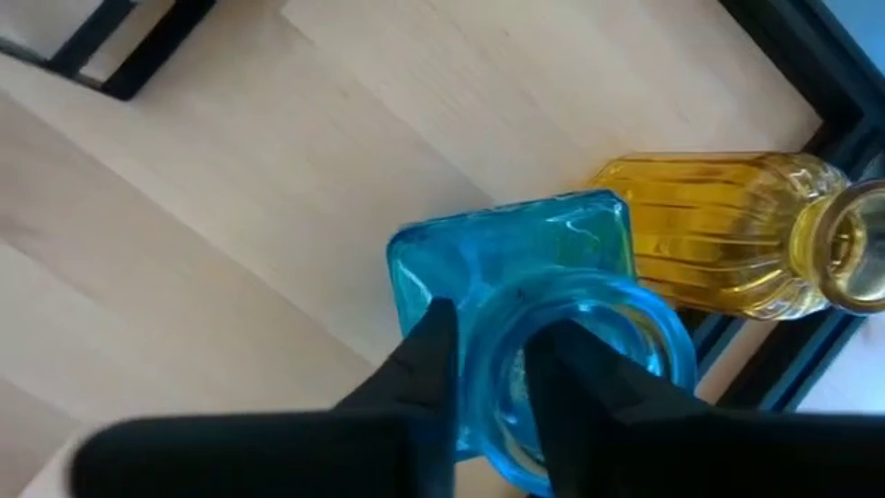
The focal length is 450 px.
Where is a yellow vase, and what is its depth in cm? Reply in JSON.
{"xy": [761, 234], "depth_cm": 13.2}
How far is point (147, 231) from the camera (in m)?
0.18
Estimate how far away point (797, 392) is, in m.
0.23
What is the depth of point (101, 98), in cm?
17.4
